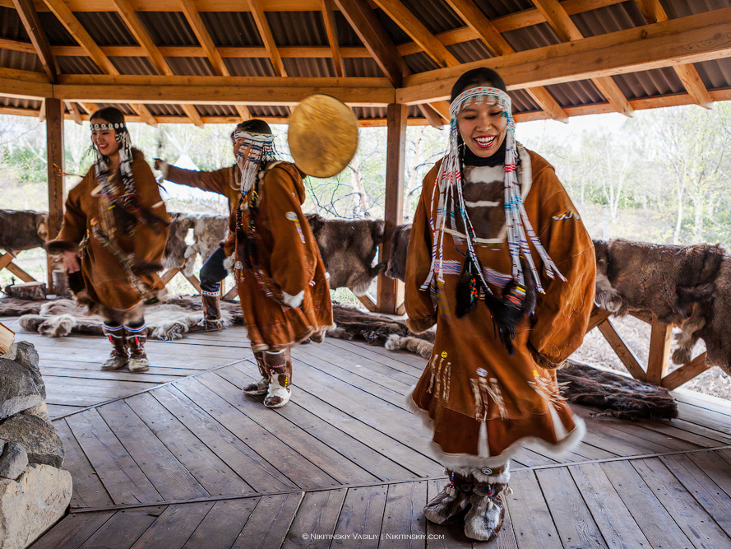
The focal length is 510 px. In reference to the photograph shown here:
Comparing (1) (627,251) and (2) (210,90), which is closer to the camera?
(1) (627,251)

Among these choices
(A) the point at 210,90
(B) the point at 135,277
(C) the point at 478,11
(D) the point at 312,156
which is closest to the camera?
(D) the point at 312,156

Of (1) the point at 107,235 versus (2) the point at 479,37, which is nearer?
(1) the point at 107,235

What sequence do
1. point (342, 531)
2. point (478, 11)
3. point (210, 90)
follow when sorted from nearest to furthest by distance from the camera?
point (342, 531), point (478, 11), point (210, 90)

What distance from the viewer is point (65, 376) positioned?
3.35 metres

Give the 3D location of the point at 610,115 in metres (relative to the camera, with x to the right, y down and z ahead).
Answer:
(7.96, -5.15, 16.31)

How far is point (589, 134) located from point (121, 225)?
54.3 feet

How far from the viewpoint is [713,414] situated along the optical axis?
9.88 ft

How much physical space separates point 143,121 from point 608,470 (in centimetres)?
681

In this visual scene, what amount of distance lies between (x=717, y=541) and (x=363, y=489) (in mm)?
1307

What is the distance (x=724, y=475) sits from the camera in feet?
7.48

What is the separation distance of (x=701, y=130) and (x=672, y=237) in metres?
2.78

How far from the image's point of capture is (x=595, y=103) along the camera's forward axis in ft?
14.6

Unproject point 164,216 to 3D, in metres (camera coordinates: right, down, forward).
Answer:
(-1.24, -0.35, 3.13)

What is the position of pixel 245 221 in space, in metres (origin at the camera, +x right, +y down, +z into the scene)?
(-0.66, -0.29, 2.79)

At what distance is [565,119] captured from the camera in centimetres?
472

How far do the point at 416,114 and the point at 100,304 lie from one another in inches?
158

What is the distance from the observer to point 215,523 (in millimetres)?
1863

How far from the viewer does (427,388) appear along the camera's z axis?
5.92ft

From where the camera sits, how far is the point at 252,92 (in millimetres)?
5073

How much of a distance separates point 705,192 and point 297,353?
12683 millimetres

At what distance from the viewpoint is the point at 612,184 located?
15523mm
